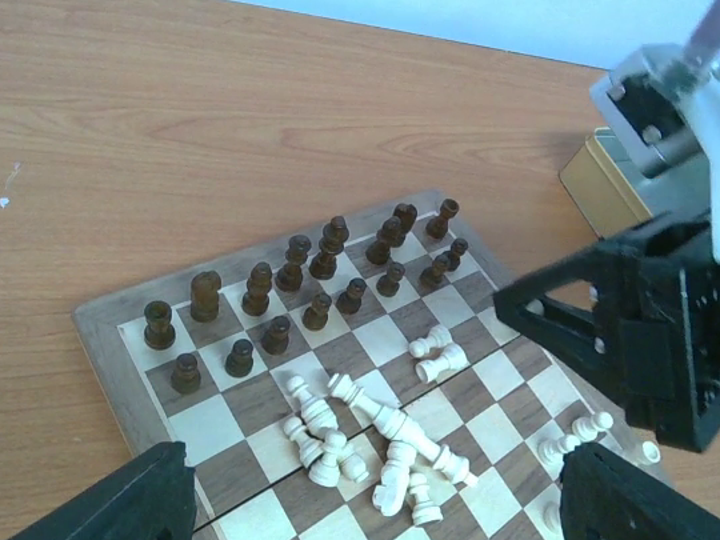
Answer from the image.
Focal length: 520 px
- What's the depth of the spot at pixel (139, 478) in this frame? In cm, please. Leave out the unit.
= 8
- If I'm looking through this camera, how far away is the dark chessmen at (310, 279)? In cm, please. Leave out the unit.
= 35
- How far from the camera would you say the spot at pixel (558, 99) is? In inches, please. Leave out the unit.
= 25
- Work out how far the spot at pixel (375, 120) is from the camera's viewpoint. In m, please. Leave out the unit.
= 0.51
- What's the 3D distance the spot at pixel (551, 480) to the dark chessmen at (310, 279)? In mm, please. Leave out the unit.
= 202
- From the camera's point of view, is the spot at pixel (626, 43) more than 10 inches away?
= Yes.
